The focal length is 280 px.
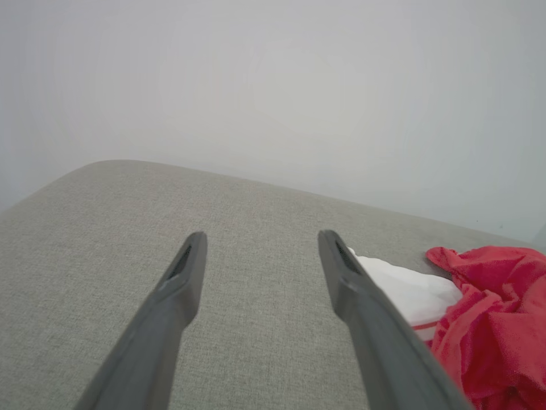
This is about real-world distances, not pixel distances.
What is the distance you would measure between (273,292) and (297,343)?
2.01 inches

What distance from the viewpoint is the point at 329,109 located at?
57.1 cm

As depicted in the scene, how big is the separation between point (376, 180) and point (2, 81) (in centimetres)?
84.4

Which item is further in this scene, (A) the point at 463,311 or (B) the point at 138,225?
(B) the point at 138,225

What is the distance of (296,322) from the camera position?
9.65 inches

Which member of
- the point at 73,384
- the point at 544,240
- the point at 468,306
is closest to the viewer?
the point at 73,384

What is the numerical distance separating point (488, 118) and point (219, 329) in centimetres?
66.6

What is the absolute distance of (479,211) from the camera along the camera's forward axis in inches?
26.77

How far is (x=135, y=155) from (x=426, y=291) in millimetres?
605

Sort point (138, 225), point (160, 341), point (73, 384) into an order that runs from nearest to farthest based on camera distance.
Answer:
point (160, 341) → point (73, 384) → point (138, 225)

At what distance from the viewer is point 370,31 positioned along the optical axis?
504 millimetres

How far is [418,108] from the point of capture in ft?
1.865

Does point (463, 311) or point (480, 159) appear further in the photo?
point (480, 159)

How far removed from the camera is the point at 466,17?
1.613ft

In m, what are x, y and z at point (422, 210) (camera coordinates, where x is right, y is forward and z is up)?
(0.356, 0.678, -0.013)

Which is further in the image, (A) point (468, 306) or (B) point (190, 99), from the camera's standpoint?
(B) point (190, 99)

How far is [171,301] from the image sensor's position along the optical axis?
69mm

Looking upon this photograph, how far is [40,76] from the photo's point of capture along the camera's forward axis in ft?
1.776

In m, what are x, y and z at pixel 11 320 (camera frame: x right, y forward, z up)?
(-0.198, 0.199, -0.088)

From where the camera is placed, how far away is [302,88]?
0.551 m

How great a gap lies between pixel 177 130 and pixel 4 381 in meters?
0.505

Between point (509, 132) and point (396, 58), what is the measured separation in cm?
30.2

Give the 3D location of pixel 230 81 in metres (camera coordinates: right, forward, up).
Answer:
(-0.084, 0.545, 0.245)
